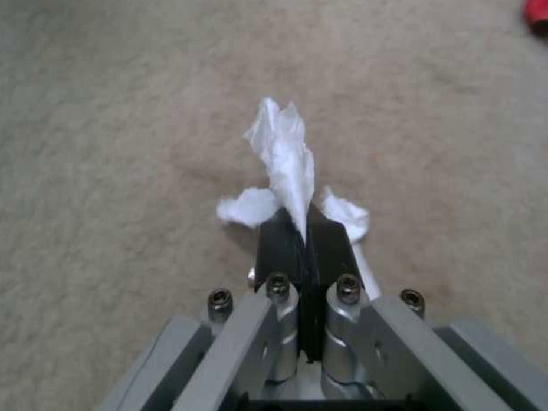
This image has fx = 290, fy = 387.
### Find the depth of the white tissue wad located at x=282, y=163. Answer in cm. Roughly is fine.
From the lens, the white tissue wad located at x=282, y=163 is about 13 cm away.

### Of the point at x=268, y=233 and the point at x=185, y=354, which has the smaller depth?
Of the point at x=185, y=354 and the point at x=268, y=233, the one nearer the lens is the point at x=185, y=354.

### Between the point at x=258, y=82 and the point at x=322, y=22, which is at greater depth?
Out of the point at x=258, y=82 and the point at x=322, y=22, the one further from the camera is the point at x=322, y=22.

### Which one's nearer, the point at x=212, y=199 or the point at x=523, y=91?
Of the two, the point at x=212, y=199 and the point at x=523, y=91, the one nearest the camera is the point at x=212, y=199.

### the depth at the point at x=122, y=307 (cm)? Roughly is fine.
The point at x=122, y=307 lies at roughly 12 cm from the camera.

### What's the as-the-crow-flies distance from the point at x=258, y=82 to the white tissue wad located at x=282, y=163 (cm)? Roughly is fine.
Straight-line distance, the point at x=258, y=82 to the white tissue wad located at x=282, y=163: 6 cm.

